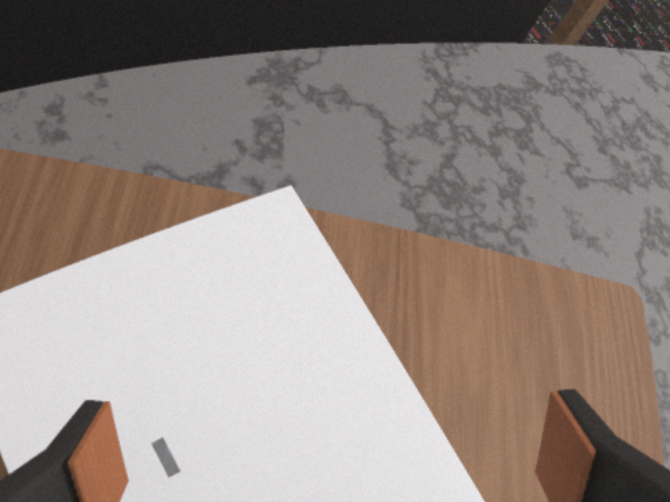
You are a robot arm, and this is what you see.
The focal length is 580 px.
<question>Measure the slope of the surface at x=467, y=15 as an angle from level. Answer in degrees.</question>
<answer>90</answer>
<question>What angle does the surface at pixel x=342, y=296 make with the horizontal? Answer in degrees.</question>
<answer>0</answer>
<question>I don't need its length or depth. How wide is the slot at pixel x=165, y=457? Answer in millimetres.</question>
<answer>5</answer>
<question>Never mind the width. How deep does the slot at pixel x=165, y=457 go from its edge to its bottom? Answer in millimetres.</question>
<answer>7</answer>
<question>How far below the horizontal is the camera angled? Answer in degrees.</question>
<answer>56</answer>
